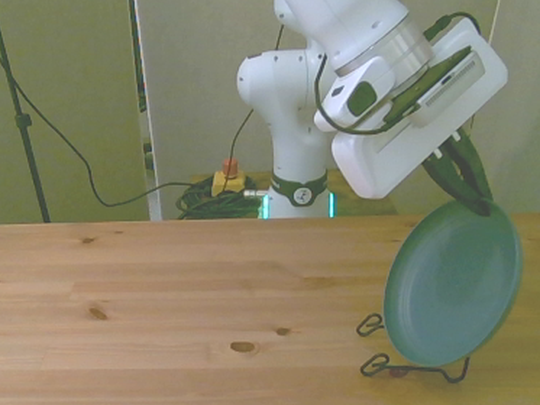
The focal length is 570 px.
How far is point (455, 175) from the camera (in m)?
0.587
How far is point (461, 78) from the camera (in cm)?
56.8
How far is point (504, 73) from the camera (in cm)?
57.8
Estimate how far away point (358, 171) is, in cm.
55.2
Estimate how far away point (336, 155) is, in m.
0.572
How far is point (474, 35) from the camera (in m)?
0.565
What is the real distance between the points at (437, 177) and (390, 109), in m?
0.105
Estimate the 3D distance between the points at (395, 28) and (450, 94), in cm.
9.5
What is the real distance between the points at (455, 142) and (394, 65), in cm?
11.5
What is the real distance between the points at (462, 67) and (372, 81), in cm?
11.3
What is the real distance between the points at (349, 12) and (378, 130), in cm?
11.4
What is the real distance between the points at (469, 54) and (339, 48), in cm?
14.1
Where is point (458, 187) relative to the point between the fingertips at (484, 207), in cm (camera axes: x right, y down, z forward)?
-3.8, -1.9, -2.3
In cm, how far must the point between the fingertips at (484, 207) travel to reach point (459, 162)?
6.1
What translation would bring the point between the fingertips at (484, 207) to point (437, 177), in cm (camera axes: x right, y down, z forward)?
-5.5, -3.1, -1.2
